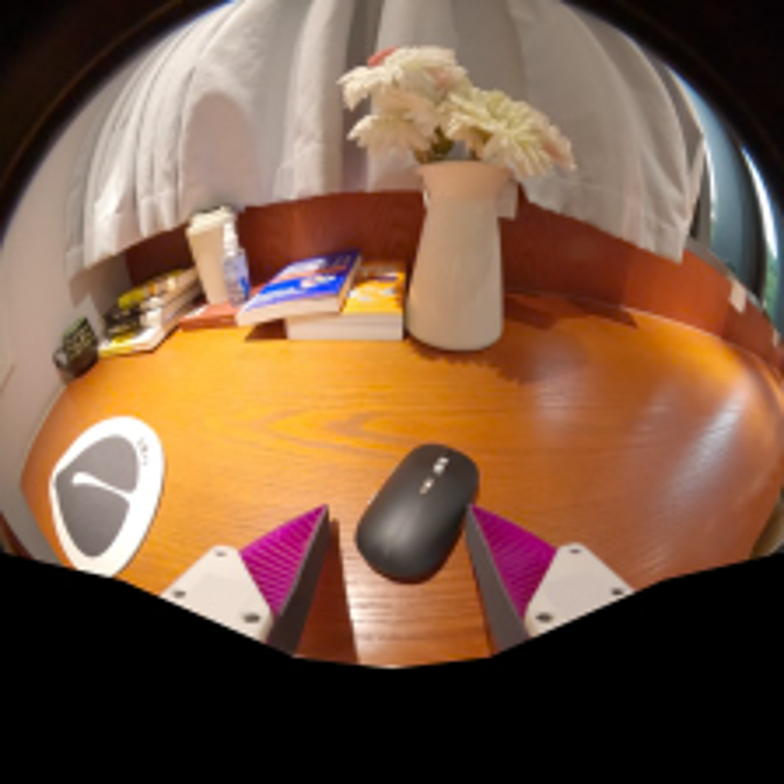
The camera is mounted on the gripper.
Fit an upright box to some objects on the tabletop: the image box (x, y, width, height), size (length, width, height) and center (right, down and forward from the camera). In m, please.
1. black computer mouse: [357, 444, 123, 137], [0.090, 0.057, 0.034], [0.018, 0.079, 0.185] m

